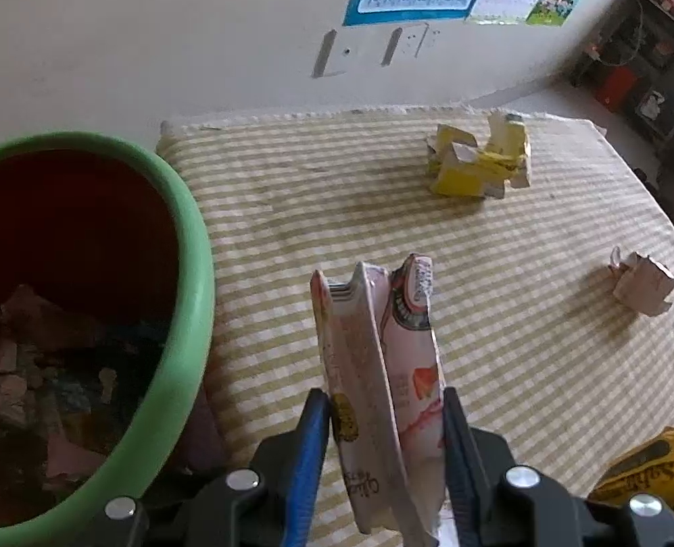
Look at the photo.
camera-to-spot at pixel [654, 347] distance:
27.6 cm
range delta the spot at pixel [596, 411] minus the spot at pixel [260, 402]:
3.9 cm
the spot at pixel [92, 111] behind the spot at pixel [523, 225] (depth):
7.5 cm
